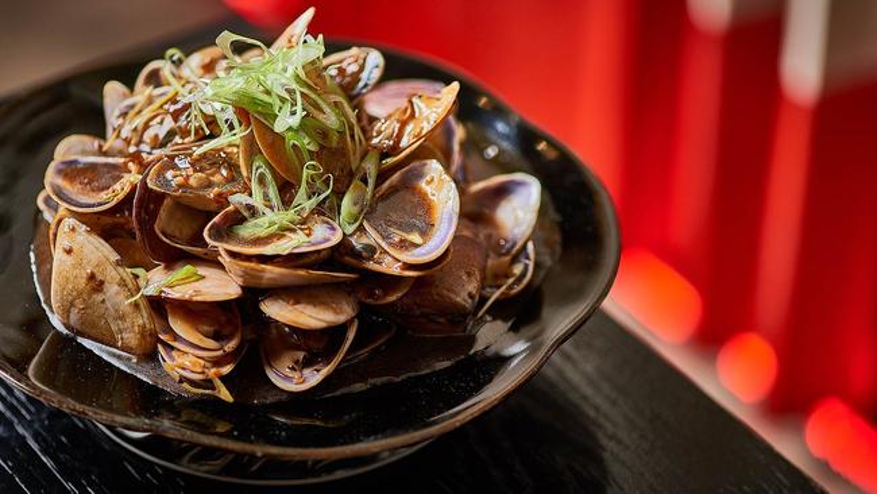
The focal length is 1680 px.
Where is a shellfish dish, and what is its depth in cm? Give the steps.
Position in the image: (279, 219)
Endpoints: (45, 227), (543, 211)
Size in the image = √((543 - 45)² + (227 - 211)²) = 498 px
True size ≈ 19.0 cm
Distance = focal length × true size / size in the image = 1680 × 19.0 / 498 = 64.1 cm
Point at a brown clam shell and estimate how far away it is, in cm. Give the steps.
Position in the image: (99, 292)
Endpoints: (58, 232), (139, 354)
Size in the image = √((139 - 58)² + (354 - 232)²) = 146 px
True size ≈ 5.4 cm
Distance = focal length × true size / size in the image = 1680 × 5.4 / 146 = 62.1 cm
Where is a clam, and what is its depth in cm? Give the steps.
Position in the image: (279, 270)
Endpoints: (223, 265), (358, 276)
Size in the image = √((358 - 223)² + (276 - 265)²) = 135 px
True size ≈ 4.9 cm
Distance = focal length × true size / size in the image = 1680 × 4.9 / 135 = 61.0 cm
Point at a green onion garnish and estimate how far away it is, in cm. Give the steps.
Position in the image: (163, 284)
Endpoints: (126, 301), (203, 276)
Size in the image = √((203 - 126)² + (301 - 276)²) = 81 px
True size ≈ 3.0 cm
Distance = focal length × true size / size in the image = 1680 × 3.0 / 81 = 62.2 cm
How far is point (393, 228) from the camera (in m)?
0.638
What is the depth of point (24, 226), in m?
0.691
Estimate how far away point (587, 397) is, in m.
0.731
